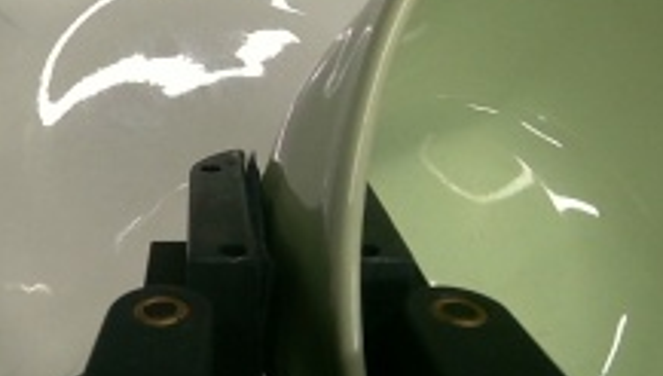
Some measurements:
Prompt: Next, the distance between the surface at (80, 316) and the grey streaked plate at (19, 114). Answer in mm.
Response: It's about 51 mm.

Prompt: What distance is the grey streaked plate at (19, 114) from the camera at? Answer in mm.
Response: The grey streaked plate at (19, 114) sits about 151 mm away.

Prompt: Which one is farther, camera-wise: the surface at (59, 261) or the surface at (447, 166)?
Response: The surface at (447, 166) is further away.

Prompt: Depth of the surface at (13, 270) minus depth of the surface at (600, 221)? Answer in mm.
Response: About -37 mm.

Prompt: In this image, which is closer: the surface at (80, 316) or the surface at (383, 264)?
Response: The surface at (383, 264) is closest.

